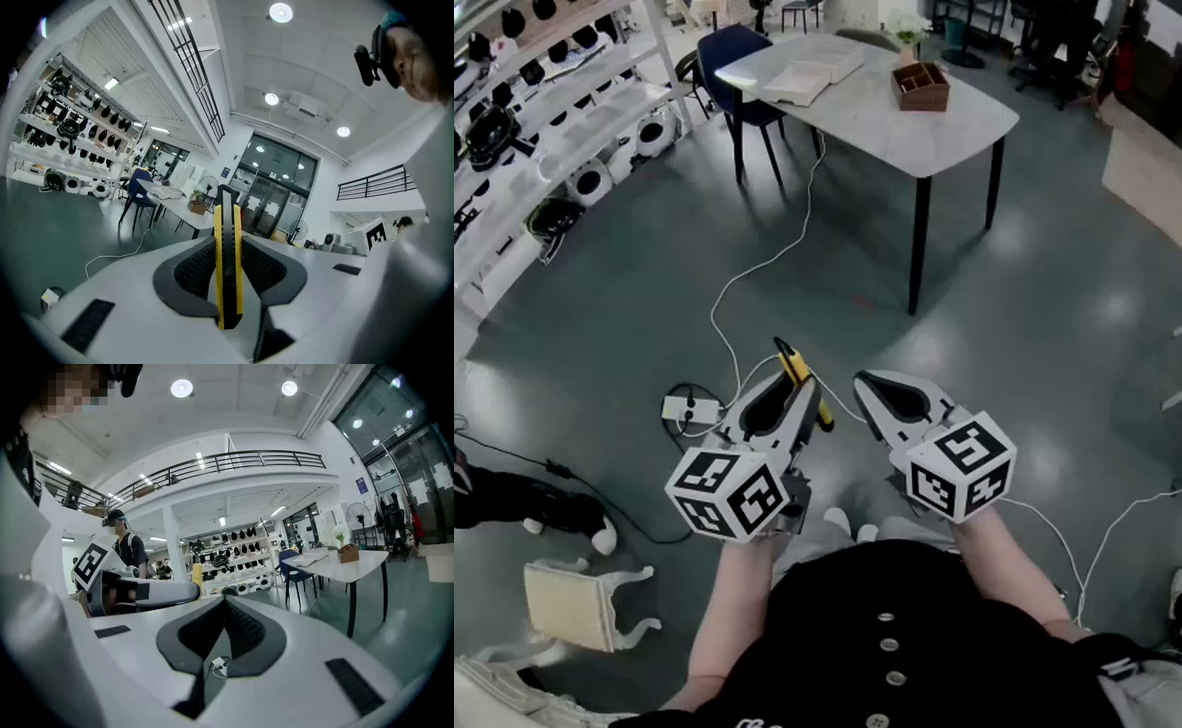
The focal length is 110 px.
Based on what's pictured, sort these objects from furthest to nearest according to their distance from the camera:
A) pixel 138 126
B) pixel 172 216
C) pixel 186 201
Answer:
pixel 138 126 → pixel 172 216 → pixel 186 201

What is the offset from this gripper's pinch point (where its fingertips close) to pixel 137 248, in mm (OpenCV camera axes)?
(-1089, 756, 856)

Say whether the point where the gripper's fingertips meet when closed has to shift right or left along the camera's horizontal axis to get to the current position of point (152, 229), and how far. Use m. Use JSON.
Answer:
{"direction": "left", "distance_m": 1.237}

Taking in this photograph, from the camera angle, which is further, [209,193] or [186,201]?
[209,193]

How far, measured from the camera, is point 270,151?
4.765 meters

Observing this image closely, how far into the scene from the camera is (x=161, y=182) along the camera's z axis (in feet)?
13.327

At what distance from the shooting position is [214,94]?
2.993 meters

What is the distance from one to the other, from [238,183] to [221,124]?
2.702 m

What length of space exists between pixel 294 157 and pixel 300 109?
7.543 feet

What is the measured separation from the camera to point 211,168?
4.726 meters

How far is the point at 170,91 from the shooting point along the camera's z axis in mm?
1601

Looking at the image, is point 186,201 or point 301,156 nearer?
point 186,201

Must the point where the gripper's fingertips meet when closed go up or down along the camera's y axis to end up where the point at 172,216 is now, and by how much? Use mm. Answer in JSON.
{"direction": "down", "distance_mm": 785}

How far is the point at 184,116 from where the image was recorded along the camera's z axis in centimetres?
237.4

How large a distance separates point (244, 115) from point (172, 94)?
3.723 metres

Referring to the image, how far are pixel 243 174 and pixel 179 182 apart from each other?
2.810m

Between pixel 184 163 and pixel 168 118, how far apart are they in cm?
198.0

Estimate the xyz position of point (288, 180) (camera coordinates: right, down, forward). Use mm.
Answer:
(2765, -107, 4356)

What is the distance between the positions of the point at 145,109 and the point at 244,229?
6.353m

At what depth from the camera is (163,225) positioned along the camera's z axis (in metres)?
1.821

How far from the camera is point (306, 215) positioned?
354.3 centimetres

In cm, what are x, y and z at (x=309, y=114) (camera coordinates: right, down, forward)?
(278.4, -228.5, 265.9)

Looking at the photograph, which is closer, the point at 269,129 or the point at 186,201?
the point at 186,201

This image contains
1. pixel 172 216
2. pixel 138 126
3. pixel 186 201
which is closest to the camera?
pixel 186 201

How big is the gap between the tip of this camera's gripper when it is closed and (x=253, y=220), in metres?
4.562

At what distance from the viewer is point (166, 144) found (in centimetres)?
520.9

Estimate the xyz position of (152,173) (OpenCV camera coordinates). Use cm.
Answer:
(-184.5, -22.0, 236.1)
